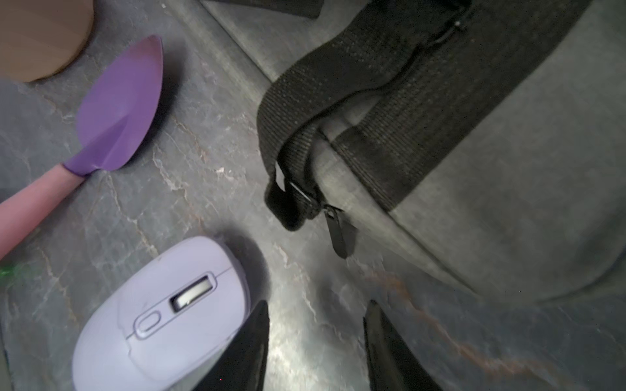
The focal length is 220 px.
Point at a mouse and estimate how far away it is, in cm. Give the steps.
Location: (174, 314)
Opposite edges: (125, 281), (190, 371)
Size in the image = sqrt((190 - 125)^2 + (371 - 281)^2) = 111 px
Physical size: about 5.4 cm
Depth = focal length * physical size / size in the image = 220 * 5.4 / 111 = 10.7 cm
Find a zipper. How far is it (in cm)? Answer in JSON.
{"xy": [331, 212], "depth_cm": 10.1}
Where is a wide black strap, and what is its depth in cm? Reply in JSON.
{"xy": [357, 63], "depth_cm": 9.3}
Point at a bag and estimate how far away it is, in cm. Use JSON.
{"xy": [479, 205], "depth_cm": 8.5}
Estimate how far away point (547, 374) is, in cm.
10.5
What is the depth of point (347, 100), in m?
0.090
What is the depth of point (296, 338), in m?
0.125
